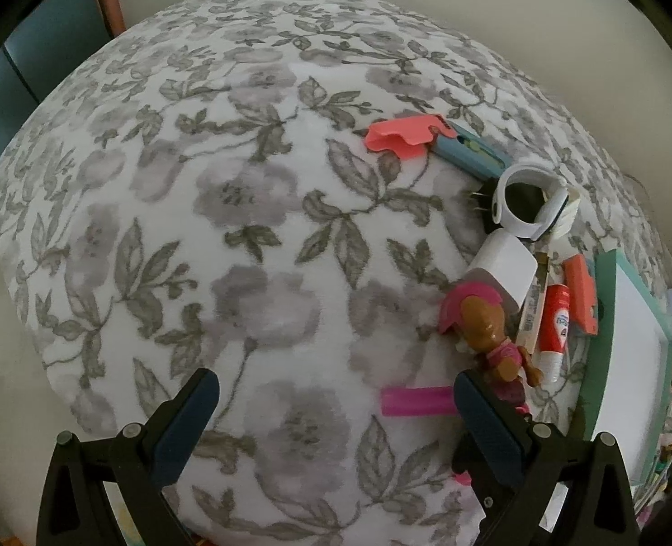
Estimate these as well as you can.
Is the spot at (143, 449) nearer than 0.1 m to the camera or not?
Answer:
yes
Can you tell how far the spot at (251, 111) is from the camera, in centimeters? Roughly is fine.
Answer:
20 cm from the camera.
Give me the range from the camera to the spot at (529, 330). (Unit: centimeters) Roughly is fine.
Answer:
Around 15 cm.
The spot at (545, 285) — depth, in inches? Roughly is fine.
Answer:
The camera is 6 in from the spot at (545, 285).
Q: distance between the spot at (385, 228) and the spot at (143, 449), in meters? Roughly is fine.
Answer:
Somewhere around 0.17 m.
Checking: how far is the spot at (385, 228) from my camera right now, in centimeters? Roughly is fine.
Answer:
That's 18 cm.
